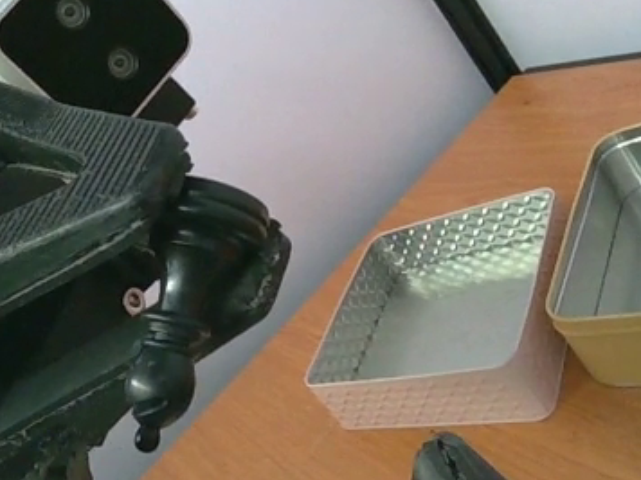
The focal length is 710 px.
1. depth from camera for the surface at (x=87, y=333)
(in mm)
143 mm
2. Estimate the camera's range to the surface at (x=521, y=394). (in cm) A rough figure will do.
44 cm
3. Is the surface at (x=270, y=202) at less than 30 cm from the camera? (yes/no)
no
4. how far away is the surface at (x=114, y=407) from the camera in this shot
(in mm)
119 mm
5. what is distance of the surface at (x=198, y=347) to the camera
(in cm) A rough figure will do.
10 cm
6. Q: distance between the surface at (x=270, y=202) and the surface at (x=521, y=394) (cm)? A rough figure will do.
39 cm
